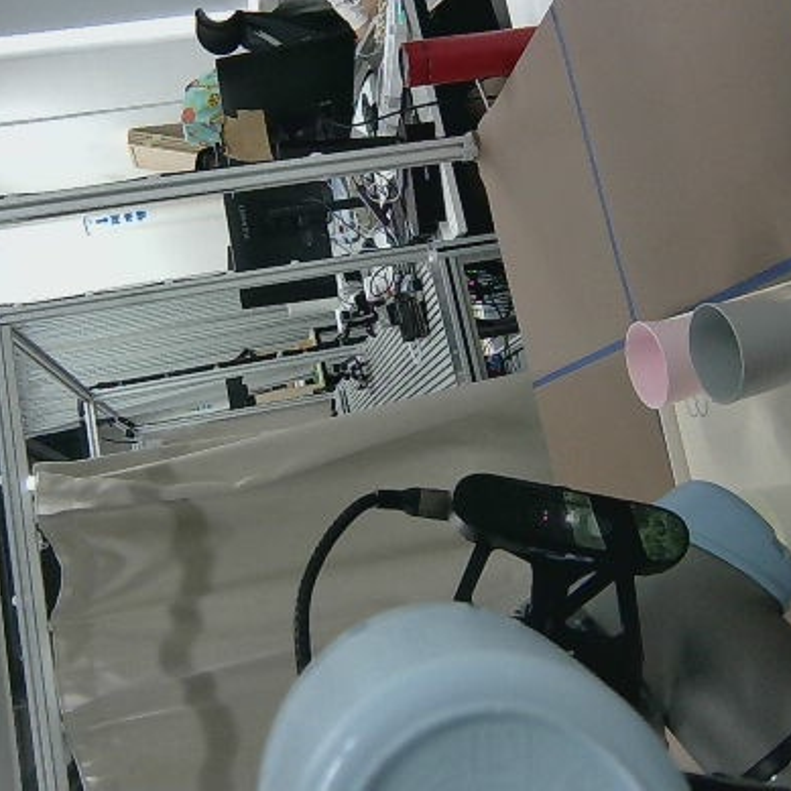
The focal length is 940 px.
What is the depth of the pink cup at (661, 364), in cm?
78.9
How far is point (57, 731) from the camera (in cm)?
176.3
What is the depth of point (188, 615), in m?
1.83
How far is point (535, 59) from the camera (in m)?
1.18
